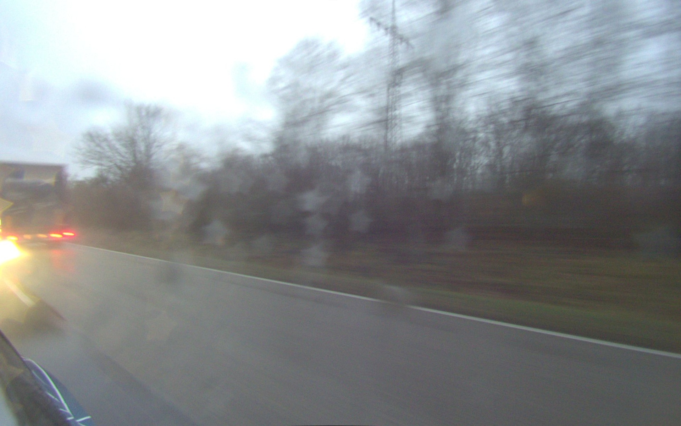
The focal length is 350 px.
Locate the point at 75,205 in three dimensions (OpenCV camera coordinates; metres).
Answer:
(-11.97, -0.27, 16.27)

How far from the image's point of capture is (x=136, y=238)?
2298cm

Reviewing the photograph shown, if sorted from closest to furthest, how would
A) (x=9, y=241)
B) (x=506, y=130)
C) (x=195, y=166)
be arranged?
(x=506, y=130)
(x=9, y=241)
(x=195, y=166)

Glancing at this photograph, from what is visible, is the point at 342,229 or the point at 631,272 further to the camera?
the point at 342,229

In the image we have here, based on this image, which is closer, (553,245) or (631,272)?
(631,272)

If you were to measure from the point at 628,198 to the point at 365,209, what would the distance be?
27.2 feet

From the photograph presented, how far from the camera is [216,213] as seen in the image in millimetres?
18075

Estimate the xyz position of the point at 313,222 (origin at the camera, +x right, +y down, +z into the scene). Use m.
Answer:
(-0.82, 0.38, 13.17)

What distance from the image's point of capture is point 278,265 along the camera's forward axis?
1201 cm

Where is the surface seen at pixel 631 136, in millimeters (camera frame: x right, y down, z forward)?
(6375, -1579, 7621)

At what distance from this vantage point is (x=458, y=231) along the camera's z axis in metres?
9.59

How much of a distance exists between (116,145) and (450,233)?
94.1 ft

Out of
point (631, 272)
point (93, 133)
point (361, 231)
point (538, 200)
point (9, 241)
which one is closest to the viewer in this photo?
point (631, 272)

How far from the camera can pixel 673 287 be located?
5982 millimetres

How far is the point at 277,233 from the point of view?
14570 mm

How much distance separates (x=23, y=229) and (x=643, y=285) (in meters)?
20.4

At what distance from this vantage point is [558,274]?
709 centimetres

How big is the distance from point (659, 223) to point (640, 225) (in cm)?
33

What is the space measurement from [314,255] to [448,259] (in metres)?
4.54

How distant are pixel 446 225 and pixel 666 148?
15.4 feet

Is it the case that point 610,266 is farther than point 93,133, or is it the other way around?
point 93,133

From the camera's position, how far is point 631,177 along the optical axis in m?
7.11

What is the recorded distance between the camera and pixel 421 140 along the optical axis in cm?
1008
